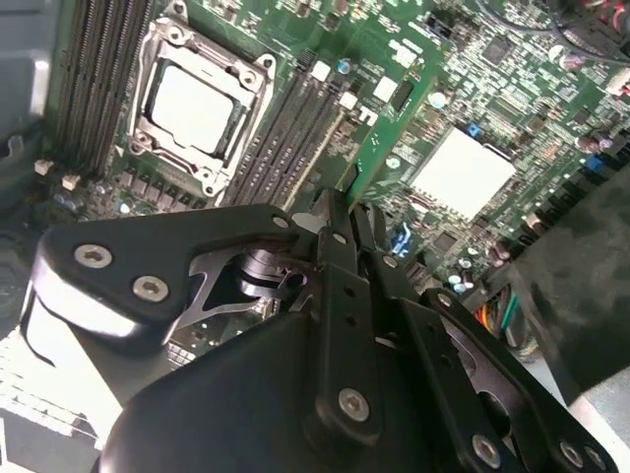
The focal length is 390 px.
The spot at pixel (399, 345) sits 4 inches from the camera.
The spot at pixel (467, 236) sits 10 inches from the camera.
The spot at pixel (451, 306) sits 5 inches from the camera.
